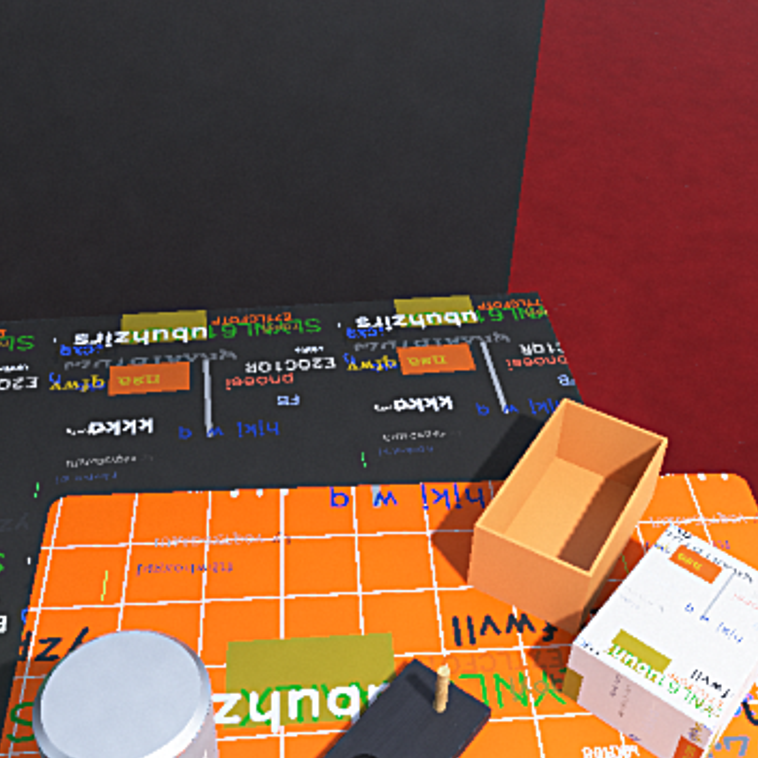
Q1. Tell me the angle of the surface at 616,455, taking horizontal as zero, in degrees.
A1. 90°.

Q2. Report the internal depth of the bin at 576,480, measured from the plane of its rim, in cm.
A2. 5.1 centimetres.

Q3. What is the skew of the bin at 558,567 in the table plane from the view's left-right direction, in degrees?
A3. 59°.

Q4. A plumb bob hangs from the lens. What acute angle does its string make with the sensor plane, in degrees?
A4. 41°.

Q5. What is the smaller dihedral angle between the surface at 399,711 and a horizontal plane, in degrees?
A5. 0°.

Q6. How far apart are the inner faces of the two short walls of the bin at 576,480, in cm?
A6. 12.6 centimetres.

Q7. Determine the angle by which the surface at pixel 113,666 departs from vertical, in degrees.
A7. 90°.

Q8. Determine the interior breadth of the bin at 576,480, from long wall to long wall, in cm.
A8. 6.9 centimetres.

